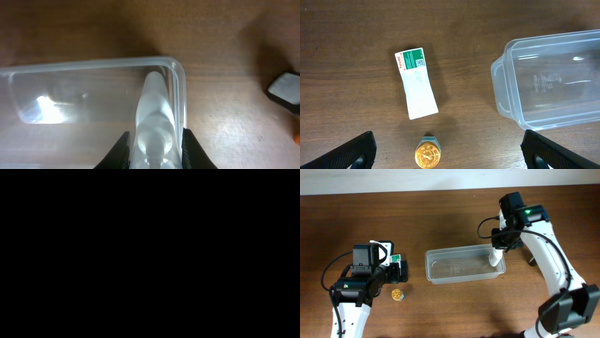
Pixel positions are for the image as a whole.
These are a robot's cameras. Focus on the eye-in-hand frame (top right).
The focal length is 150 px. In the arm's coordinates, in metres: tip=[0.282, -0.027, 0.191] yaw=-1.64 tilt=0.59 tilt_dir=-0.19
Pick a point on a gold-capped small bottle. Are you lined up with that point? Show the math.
Gold-capped small bottle: pixel (427, 153)
Spot straight below the gripper: (441, 115)
Gap right in the image ≈ -0.022 m
Gap up in the image ≈ -0.055 m
Image right, in the arm's axes = (cos(yaw), sin(yaw)) = (cos(-1.64), sin(-1.64)) = (-0.069, -0.998)
Image up, in the arm's axes = (-sin(yaw), cos(yaw)) = (0.998, -0.069)
Move = gap right * image right + gap up * image up = -0.022 * (-0.069, -0.998) + (-0.055) * (0.998, -0.069) = (-0.053, 0.026) m
New position = tip + move = (0.282, -0.027) + (-0.053, 0.026) = (0.229, -0.001) m
Length of the move = sqrt((-0.053)^2 + 0.026^2) = 0.059 m
Lined up (within 0.02 m)? 0.059 >= 0.02, so no
